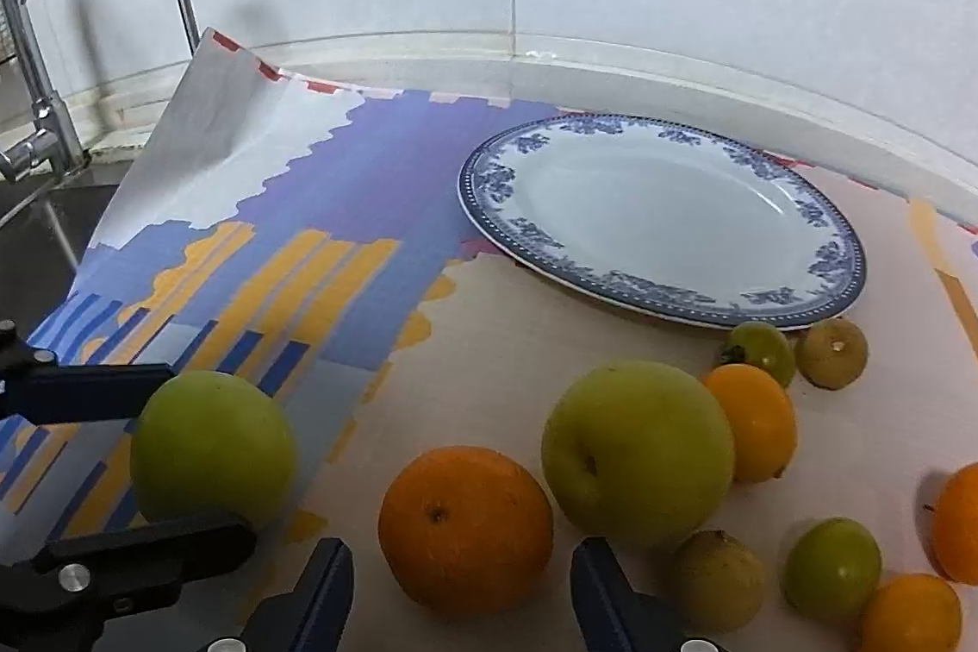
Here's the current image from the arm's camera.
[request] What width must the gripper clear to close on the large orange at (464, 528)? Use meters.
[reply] ~0.040 m
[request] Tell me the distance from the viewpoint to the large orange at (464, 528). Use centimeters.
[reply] ~11.2 cm
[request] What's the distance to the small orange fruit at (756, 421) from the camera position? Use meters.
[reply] ~0.134 m
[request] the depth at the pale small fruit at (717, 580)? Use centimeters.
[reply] ~11.2 cm
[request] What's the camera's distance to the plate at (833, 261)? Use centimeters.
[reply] ~20.9 cm
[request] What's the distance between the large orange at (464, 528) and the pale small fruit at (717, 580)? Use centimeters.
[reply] ~6.3 cm
